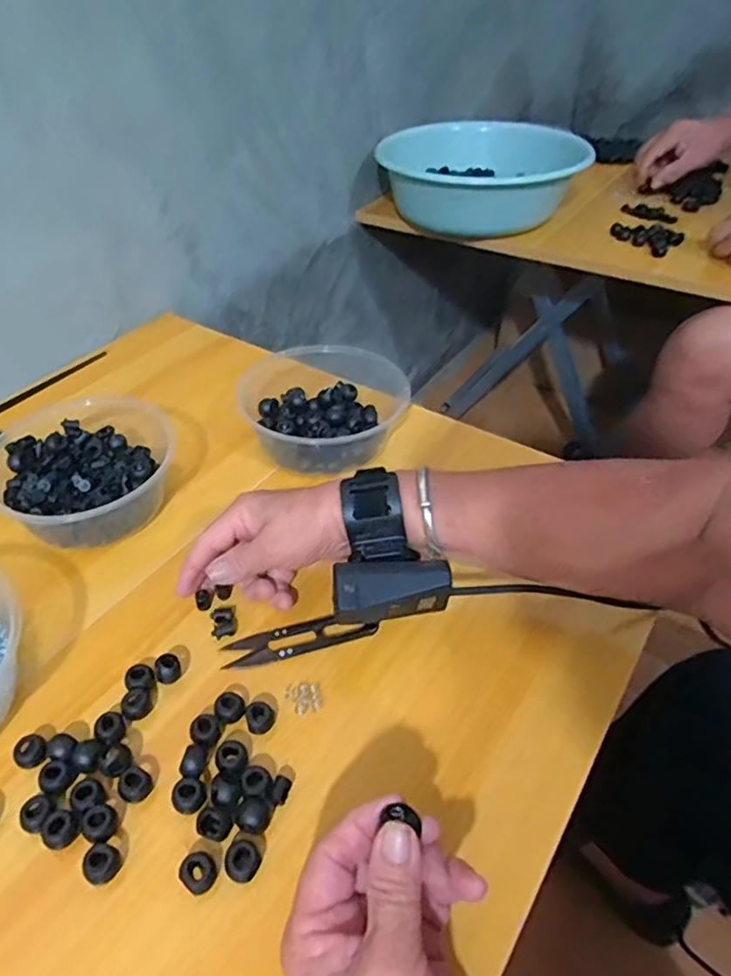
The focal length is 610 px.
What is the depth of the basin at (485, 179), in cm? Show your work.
Edge pixels: (373, 157), (596, 157)
True span: about 30.5 cm
Span in pixels = 596 - 373 = 223 px
Depth = focal length * true span / span in pixels = 610 * 30.5 / 223 = 83.4 cm
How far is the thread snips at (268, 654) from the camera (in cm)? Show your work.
Edge pixels: (222, 665), (379, 626)
True span: about 10.2 cm
Span in pixels = sqrt((379 - 222)^2 + (665 - 626)^2) = 162 px
Depth = focal length * true span / span in pixels = 610 * 10.2 / 162 = 38.4 cm
